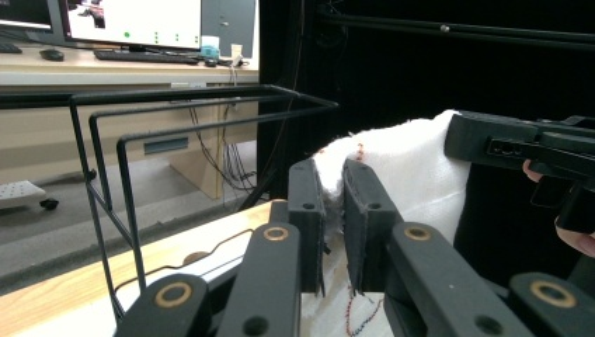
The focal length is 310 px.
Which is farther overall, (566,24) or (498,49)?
(498,49)

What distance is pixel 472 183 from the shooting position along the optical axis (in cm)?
102.5

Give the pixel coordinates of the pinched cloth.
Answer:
(393, 164)

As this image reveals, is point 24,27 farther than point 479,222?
Yes

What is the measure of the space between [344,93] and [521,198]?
81.6cm

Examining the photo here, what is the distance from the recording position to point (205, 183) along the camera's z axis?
1.794 metres

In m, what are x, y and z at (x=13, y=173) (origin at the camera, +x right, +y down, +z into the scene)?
(-1.029, 0.017, 1.093)

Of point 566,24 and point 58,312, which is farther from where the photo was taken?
point 566,24

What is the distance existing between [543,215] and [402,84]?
0.642 m

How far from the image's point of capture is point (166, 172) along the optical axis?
1992 millimetres

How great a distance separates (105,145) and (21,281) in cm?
57.1

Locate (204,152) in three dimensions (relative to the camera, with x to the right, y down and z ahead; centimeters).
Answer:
(-51.2, -9.0, 166.3)

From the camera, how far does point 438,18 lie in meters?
1.036

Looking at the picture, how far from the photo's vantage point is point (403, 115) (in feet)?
3.997

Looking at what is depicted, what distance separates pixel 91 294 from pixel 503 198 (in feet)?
3.550

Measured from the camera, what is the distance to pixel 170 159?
2075 millimetres

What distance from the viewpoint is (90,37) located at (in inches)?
53.86

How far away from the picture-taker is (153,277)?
43.3 centimetres
